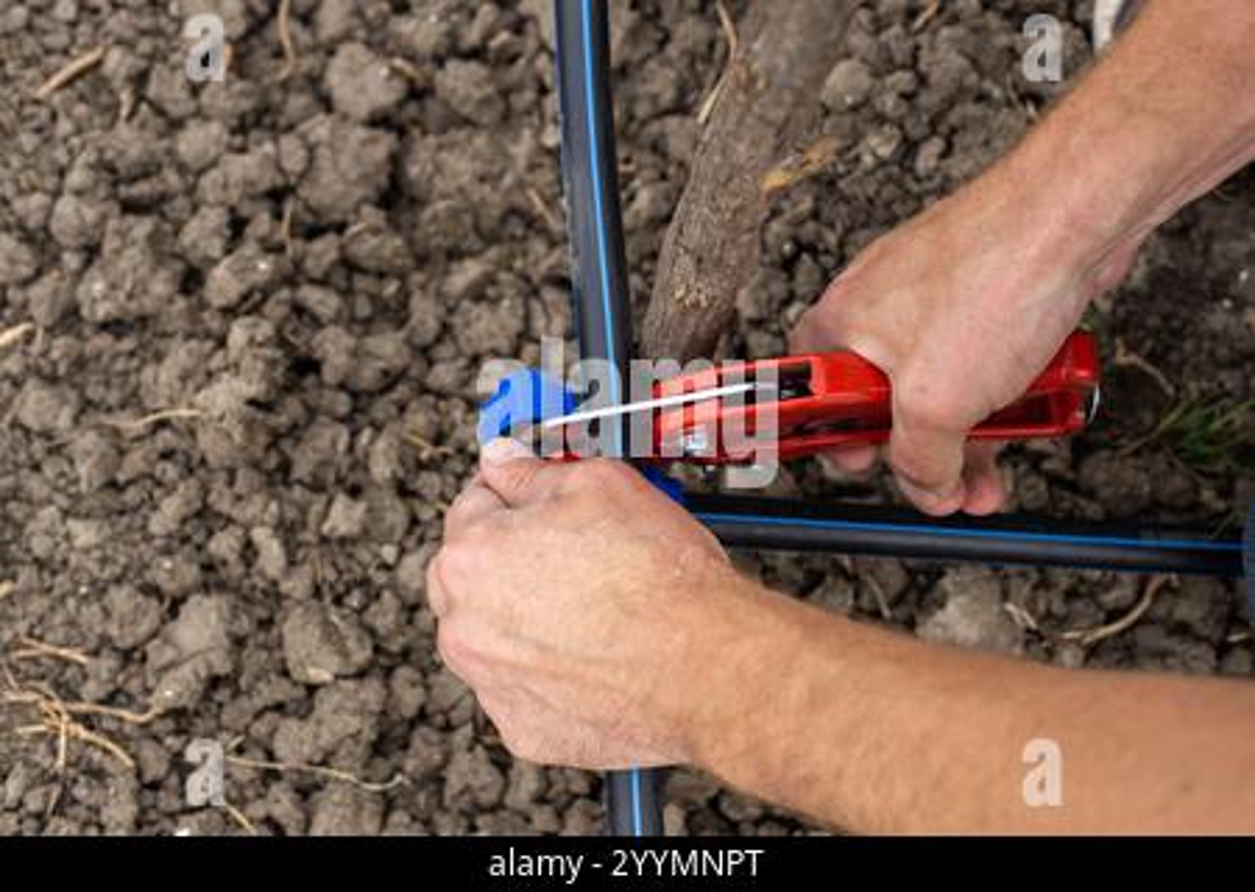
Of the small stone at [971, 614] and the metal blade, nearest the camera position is the metal blade.
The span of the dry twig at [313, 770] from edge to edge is 0.004 m.
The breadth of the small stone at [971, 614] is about 0.036 m.
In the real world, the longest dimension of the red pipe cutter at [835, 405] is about 0.202 m.
